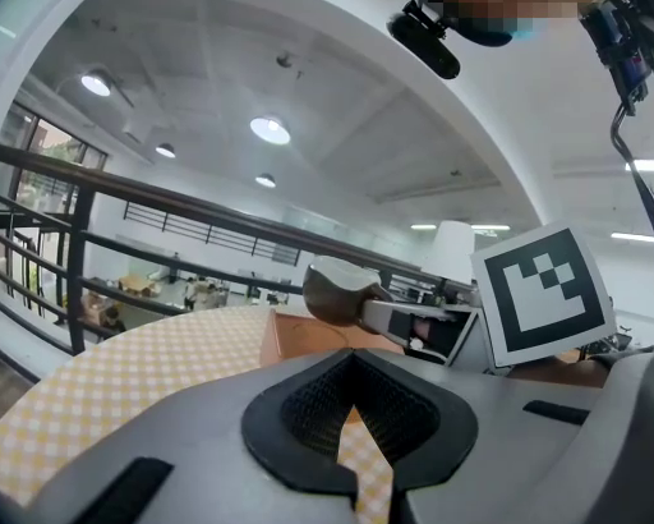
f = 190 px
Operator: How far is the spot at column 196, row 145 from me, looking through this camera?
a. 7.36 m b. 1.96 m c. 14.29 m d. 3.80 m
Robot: d
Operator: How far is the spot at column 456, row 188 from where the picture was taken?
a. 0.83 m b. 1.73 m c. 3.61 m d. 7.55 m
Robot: c
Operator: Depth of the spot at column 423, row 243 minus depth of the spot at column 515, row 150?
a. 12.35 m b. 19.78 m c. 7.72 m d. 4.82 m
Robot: d
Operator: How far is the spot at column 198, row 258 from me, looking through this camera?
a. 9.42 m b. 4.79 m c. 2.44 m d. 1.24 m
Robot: b
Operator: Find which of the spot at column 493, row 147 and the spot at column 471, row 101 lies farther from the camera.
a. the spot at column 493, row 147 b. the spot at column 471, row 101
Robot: a
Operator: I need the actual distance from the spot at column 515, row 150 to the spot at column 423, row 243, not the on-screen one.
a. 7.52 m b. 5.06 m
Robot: b
